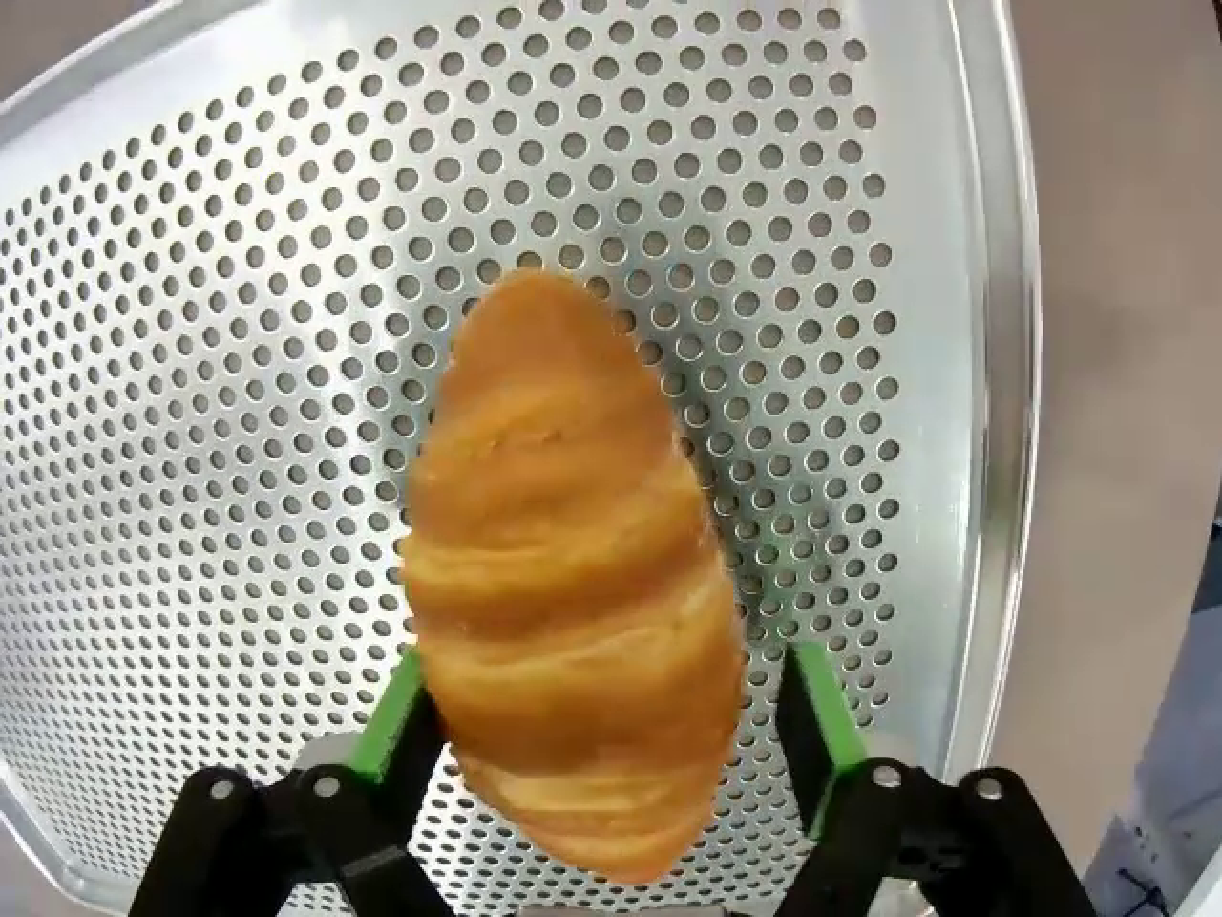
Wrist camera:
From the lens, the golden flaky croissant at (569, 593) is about 108 mm away.
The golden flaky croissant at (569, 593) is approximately 56 mm in width.
